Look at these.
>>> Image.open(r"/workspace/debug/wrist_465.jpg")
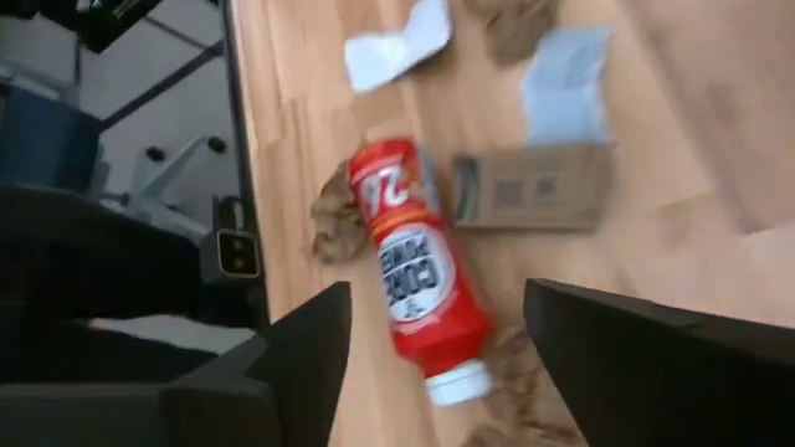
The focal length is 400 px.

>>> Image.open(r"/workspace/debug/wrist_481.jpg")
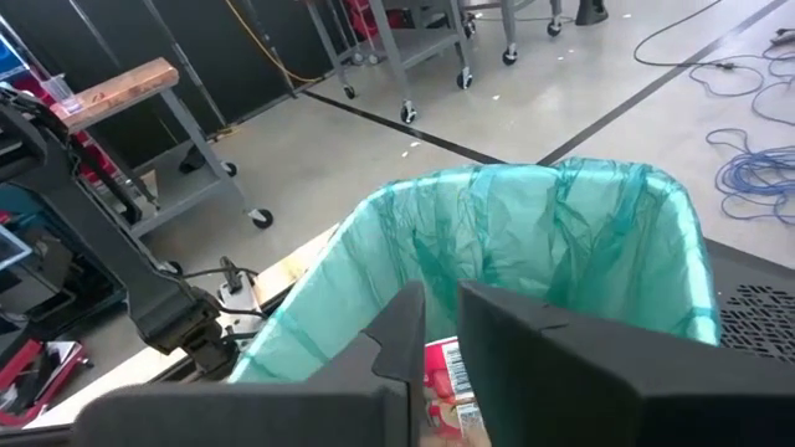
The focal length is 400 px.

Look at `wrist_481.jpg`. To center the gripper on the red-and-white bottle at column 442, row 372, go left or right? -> Right
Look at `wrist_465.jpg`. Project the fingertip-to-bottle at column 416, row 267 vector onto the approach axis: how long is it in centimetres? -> 13.2cm
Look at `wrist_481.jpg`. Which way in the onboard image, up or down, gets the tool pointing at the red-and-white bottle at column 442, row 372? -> Down
